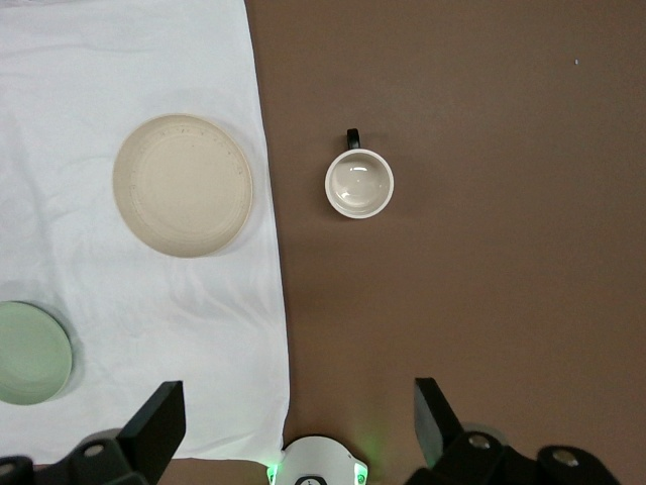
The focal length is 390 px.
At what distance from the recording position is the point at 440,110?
601 mm

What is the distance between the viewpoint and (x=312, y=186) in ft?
2.091

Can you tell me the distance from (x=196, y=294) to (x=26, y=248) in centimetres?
31.2

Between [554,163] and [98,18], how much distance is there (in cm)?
74.5

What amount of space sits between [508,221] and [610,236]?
0.164 meters

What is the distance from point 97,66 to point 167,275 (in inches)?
13.92

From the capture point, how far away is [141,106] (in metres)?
0.624

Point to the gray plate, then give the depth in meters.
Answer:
[184,185], 0.640 meters

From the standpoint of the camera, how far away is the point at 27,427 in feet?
2.461

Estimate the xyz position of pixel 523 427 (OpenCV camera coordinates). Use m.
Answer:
(0.356, 0.330, 0.696)

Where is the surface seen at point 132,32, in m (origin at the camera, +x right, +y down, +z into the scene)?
(-0.301, -0.329, 0.603)

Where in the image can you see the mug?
[358, 184]

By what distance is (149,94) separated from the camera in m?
0.620

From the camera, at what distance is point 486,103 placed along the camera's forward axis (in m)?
0.594

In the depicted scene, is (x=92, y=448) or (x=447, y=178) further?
(x=447, y=178)

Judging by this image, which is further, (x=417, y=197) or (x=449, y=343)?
(x=449, y=343)

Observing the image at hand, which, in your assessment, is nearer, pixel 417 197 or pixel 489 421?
pixel 417 197

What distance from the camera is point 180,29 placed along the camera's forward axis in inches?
23.55

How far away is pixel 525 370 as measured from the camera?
0.674m
